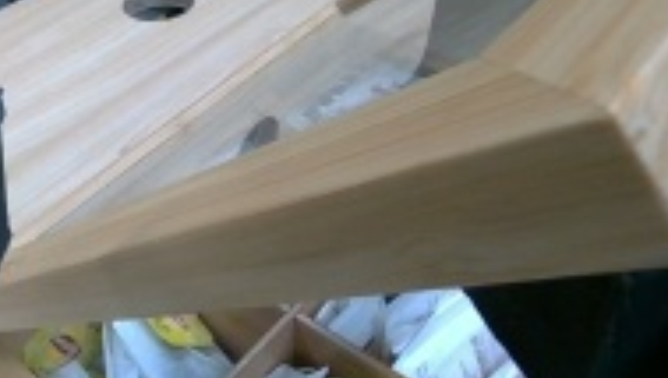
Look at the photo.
> I'd like the distance from the camera to pixel 189,68. Give it in centimeters. Just the number.
45.9
> Estimate the camera's range to pixel 609,337. Give it in centimeters. Just the number.
8.2
> Check if pixel 592,337 is closer to camera than pixel 26,30. (Y/N)
Y
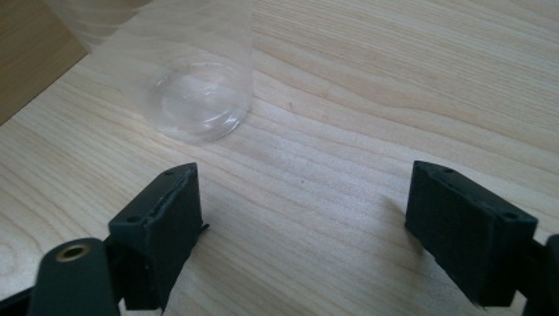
> I'd like the distance from the camera to pixel 506,248. Give it in centimeters. Just the number.
6.0
> Estimate the camera's range to pixel 141,108. Give it in centimeters. Just the number.
10.4
> Check if pixel 59,87 is closer to camera than pixel 38,258. (Y/N)
N
